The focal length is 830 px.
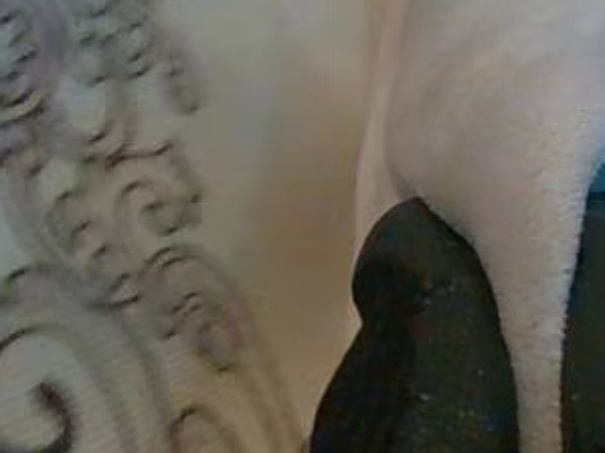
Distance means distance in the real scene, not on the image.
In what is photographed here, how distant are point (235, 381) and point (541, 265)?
0.13m

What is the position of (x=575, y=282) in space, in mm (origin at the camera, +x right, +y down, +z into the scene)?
(23, 5, 68)

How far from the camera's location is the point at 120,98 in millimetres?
200

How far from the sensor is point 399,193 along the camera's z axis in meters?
0.09

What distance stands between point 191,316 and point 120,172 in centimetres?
3.5

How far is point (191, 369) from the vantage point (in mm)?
183

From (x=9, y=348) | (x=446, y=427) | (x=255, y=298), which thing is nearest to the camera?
(x=446, y=427)

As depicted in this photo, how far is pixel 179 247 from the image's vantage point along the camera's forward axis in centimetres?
19.7

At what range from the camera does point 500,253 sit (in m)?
0.07

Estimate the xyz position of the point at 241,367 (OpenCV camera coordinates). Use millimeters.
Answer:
(-13, 33, 198)

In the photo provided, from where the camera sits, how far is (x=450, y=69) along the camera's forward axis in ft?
0.31

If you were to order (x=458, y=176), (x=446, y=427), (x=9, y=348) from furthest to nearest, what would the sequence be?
1. (x=9, y=348)
2. (x=458, y=176)
3. (x=446, y=427)

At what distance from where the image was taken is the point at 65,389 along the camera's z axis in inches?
6.03

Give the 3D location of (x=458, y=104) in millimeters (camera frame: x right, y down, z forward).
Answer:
(17, -13, 88)

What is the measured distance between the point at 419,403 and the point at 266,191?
0.604 feet

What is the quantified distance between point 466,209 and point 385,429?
25mm

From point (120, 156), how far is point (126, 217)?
1.5cm

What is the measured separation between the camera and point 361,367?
68 mm

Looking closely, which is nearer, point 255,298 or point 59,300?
point 59,300

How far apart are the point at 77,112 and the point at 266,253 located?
0.218 ft

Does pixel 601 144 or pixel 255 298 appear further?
pixel 255 298

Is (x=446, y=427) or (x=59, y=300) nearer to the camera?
(x=446, y=427)

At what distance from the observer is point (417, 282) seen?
72mm
